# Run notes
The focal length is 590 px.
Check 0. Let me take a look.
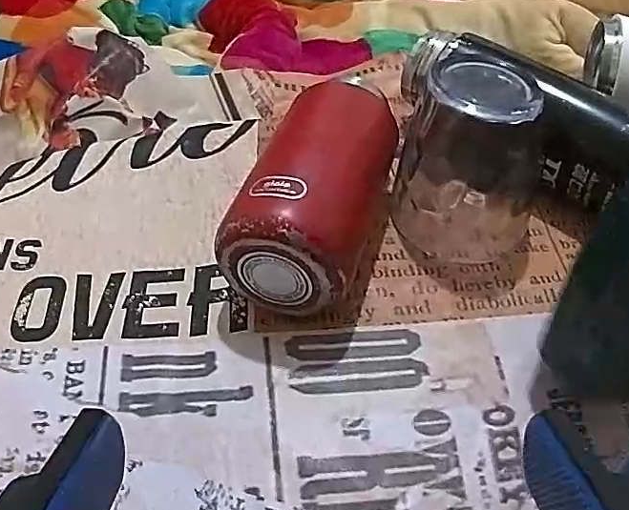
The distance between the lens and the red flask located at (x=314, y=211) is 9.1 inches.
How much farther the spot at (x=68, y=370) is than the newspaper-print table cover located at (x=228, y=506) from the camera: 1.6 inches.
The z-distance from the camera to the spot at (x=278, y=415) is 9.1 inches.
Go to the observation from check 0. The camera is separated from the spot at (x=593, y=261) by 7.5 inches.
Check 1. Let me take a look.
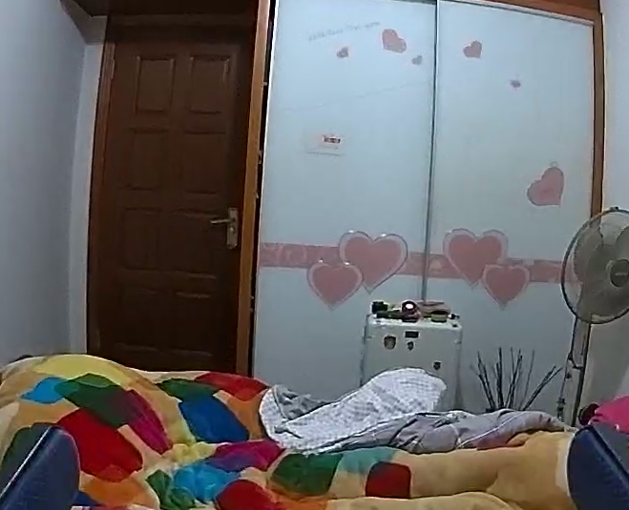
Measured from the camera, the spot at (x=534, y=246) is 96.5 inches away.
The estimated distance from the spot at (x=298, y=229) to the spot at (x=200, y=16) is 55.5 inches.
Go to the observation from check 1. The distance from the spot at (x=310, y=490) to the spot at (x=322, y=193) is 62.6 inches.
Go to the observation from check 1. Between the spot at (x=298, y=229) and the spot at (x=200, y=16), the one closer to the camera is the spot at (x=298, y=229).
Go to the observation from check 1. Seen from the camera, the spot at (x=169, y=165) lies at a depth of 118.9 inches.
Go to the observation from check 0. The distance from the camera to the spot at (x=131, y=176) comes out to 13.3 inches.
